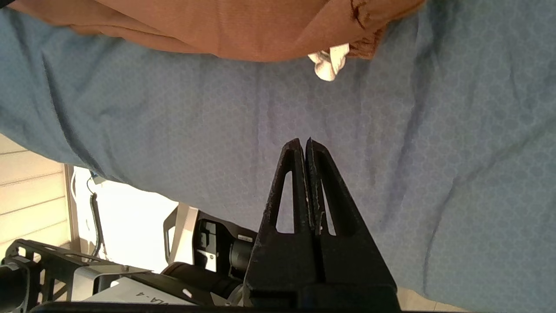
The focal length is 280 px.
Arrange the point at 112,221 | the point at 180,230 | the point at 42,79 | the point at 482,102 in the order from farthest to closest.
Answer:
the point at 112,221 → the point at 180,230 → the point at 42,79 → the point at 482,102

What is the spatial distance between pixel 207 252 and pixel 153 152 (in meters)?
0.553

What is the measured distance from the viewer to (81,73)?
0.321 meters

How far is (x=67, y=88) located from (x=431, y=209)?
1.346 ft

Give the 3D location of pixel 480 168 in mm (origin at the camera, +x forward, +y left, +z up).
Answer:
(177, -130, -6)

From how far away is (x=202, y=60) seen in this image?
253 millimetres

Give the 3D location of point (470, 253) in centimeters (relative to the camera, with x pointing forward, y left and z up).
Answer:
(19.7, -13.7, -6.8)

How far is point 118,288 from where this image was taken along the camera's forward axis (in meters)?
0.462

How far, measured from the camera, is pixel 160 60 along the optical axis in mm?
272

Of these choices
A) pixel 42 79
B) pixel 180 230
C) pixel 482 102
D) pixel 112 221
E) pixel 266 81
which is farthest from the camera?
pixel 112 221

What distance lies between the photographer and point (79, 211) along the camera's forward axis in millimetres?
1428

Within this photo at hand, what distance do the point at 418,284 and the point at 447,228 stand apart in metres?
0.061

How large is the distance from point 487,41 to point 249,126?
0.175 meters

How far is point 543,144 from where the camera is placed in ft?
0.527

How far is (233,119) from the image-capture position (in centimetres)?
25.4

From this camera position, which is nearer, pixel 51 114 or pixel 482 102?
pixel 482 102

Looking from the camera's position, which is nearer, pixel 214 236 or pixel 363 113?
pixel 363 113

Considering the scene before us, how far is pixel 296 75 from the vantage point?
217mm

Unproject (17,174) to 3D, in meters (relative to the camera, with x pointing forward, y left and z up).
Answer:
(1.195, 1.123, -0.069)

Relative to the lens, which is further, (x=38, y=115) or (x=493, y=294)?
(x=38, y=115)

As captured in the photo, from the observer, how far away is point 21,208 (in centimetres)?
123.4

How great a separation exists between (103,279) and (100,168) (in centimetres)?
23.8
